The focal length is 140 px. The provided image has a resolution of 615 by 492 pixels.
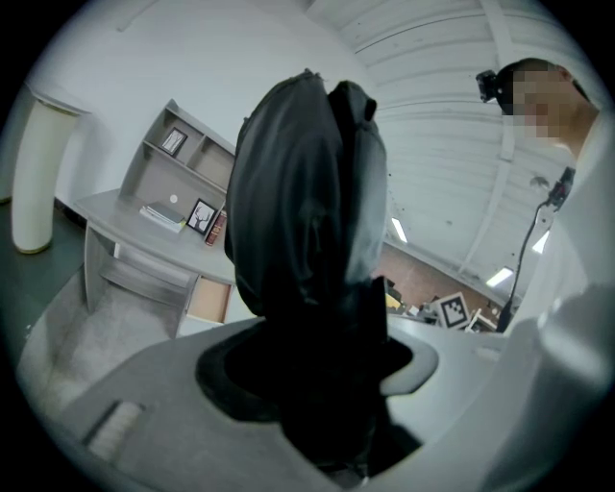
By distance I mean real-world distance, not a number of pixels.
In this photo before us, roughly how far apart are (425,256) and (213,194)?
5.735m

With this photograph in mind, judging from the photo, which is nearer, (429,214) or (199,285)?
(199,285)

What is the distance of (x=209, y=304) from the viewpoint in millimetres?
631

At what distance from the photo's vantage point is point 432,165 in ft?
4.990

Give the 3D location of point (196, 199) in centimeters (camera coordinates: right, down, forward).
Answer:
(-77.6, -29.3, 78.9)

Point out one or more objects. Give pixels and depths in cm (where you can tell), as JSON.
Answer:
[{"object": "drawer", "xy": [209, 298], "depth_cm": 64.3}, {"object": "umbrella", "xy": [307, 221]}]

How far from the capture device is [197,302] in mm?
590

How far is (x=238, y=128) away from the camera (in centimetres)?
73.3

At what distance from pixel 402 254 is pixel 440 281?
168.0 centimetres

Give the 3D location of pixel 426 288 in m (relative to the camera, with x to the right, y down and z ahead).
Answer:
(3.639, 1.472, 3.860)

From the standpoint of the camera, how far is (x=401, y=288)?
4.441 m

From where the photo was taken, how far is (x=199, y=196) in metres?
0.793

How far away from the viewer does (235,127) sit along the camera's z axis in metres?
0.724

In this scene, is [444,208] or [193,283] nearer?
[193,283]

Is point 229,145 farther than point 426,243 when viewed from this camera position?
No

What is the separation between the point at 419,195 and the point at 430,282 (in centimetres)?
319.2

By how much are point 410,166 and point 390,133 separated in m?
0.655

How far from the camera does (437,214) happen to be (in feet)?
7.667
